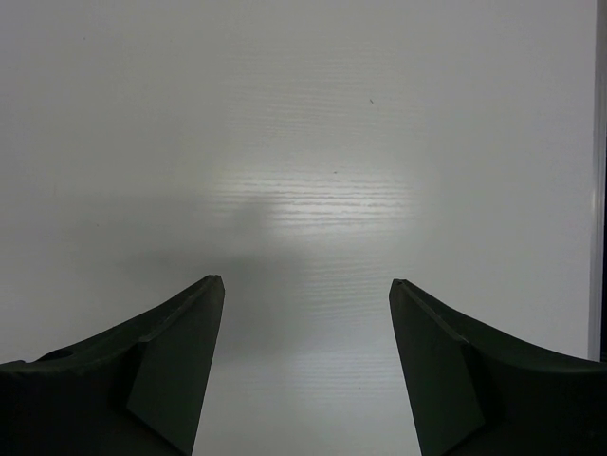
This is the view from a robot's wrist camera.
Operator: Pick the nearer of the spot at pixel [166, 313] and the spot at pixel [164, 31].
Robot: spot at pixel [166, 313]
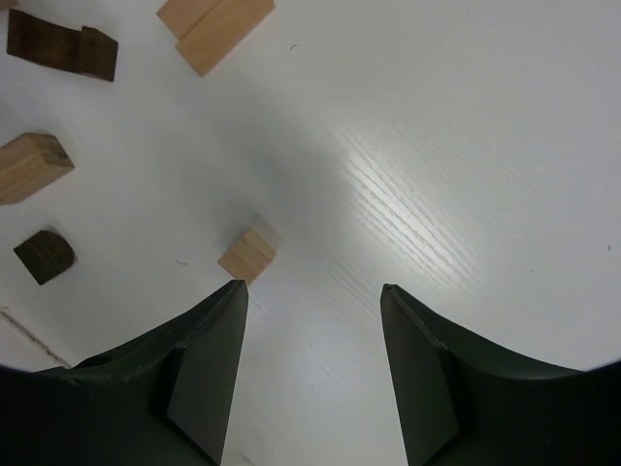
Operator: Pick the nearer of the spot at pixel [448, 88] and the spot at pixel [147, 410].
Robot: spot at pixel [147, 410]
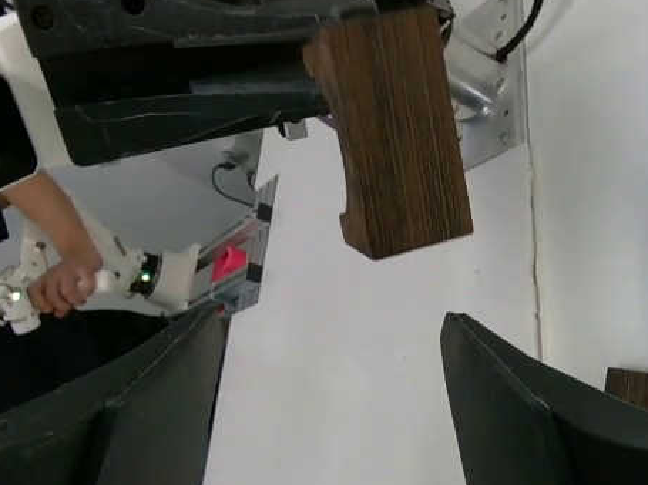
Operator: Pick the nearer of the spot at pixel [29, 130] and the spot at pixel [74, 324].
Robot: spot at pixel [29, 130]
